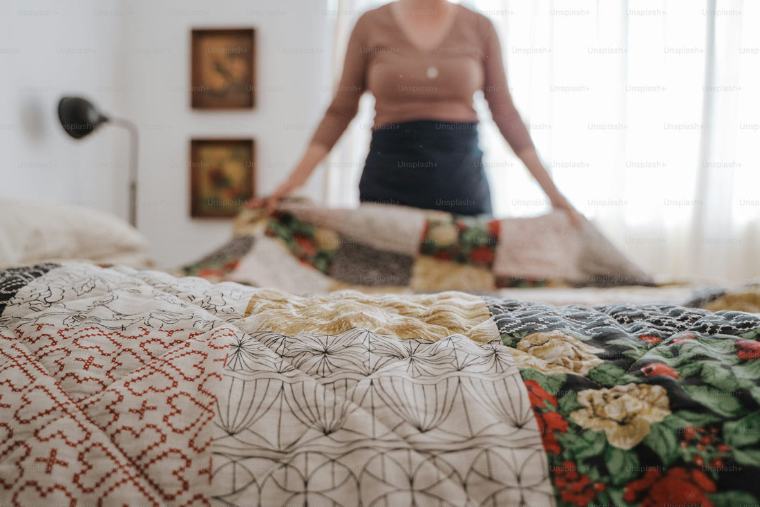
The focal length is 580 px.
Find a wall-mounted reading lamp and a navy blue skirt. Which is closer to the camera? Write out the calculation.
Wall-mounted reading lamp: pixel (88, 122), depth ≈ 194.2 cm
Navy blue skirt: pixel (427, 168), depth ≈ 154.4 cm
Compare the depths: 154.4 < 194.2
Answer: navy blue skirt
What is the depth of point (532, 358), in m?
0.616
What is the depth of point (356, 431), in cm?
56.3
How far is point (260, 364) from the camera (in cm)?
60.6
